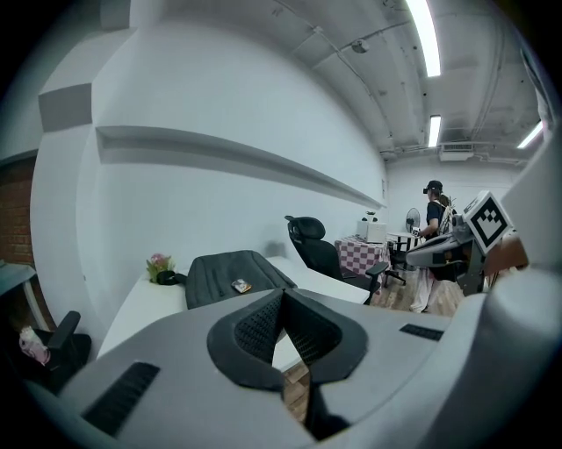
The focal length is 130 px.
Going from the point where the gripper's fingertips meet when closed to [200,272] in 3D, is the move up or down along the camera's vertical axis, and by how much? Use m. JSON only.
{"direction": "down", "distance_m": 0.127}

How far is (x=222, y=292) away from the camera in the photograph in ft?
1.191

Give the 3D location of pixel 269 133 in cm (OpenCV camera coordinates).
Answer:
(-9.4, -64.4, 83.4)

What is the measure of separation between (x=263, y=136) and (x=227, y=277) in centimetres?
88.2

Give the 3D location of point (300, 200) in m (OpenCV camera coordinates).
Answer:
(0.183, -0.236, 1.297)

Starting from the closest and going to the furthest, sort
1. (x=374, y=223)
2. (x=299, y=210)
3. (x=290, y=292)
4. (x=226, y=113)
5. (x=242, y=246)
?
(x=290, y=292) < (x=226, y=113) < (x=242, y=246) < (x=299, y=210) < (x=374, y=223)

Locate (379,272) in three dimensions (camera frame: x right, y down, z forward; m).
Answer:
(0.694, 0.345, 0.791)

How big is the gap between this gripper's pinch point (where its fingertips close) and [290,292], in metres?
0.011

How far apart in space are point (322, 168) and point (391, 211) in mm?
4034

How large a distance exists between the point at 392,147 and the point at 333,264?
4404mm

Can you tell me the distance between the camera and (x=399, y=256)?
1744mm

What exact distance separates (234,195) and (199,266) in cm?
55.3

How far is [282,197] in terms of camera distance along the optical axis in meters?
1.142

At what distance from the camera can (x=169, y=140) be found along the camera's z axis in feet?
1.820

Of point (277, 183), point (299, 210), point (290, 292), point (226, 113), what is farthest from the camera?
point (299, 210)

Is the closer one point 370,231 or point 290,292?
point 290,292

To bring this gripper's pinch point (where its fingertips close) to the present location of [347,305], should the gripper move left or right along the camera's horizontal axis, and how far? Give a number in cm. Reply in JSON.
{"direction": "right", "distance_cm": 3.4}

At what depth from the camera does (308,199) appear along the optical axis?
4.499 feet

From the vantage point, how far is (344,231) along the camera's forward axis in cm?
196.3

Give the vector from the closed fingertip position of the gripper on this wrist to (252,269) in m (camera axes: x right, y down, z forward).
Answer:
(-0.125, 0.126, 0.386)

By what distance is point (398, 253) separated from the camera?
6.038 ft

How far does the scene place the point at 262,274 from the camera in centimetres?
46.7

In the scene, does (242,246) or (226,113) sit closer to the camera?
(226,113)

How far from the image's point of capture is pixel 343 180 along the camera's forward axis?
5.169ft

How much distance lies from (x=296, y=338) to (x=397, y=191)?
17.108 ft

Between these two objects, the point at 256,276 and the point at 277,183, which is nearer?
the point at 256,276

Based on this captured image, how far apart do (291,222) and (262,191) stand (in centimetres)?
38.3
